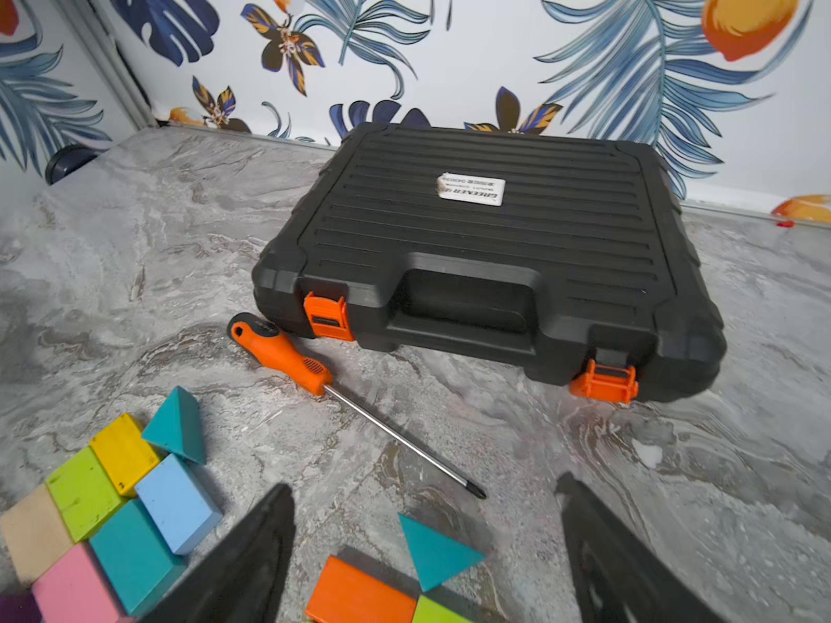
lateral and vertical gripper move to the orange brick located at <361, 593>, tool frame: Left: 4.2 centimeters, then down: 14.7 centimeters.
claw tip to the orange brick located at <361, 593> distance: 16.1 centimeters.
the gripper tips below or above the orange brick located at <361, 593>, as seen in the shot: Above.
